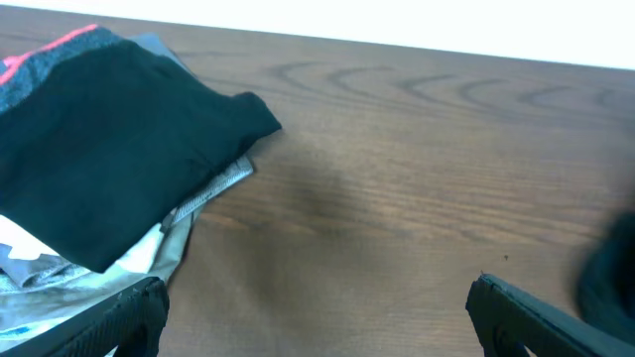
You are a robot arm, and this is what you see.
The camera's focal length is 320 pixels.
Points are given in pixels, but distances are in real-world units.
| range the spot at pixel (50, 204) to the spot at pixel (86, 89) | 124 millimeters |
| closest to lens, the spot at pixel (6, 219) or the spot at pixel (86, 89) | The spot at pixel (6, 219) |
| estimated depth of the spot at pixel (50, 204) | 239 millimeters |
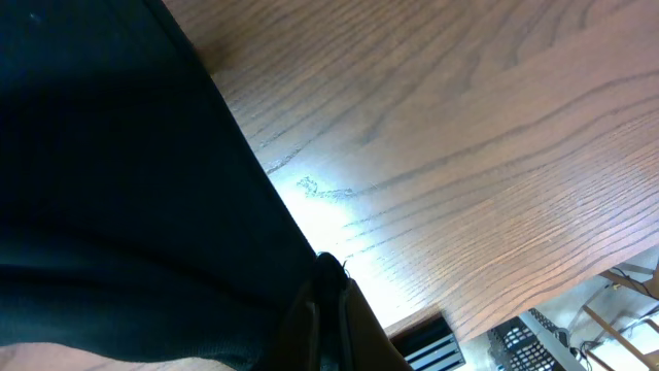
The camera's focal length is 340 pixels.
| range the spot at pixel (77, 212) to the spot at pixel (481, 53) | 268 millimeters |
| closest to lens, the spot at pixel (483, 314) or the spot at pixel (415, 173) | The spot at pixel (415, 173) |
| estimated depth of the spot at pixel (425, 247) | 283 millimeters |
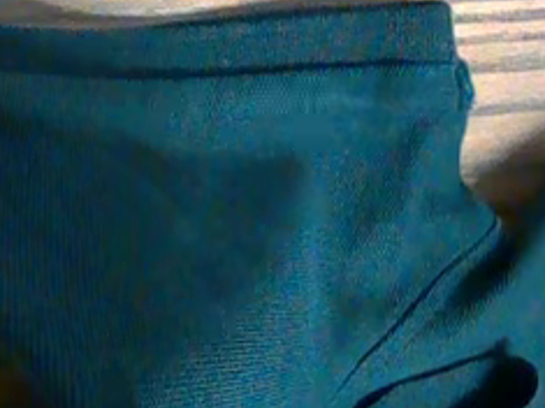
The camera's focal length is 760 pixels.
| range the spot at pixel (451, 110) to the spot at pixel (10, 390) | 136 millimeters |
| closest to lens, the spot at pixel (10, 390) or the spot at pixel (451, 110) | The spot at pixel (10, 390) |
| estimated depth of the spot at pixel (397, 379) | 213 millimeters |
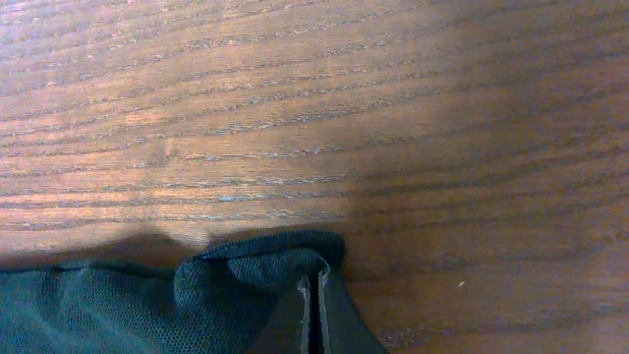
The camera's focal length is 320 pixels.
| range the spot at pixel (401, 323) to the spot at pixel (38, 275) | 129 millimeters |
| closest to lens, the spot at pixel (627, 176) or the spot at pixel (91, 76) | The spot at pixel (627, 176) |
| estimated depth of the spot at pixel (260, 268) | 101 millimeters |
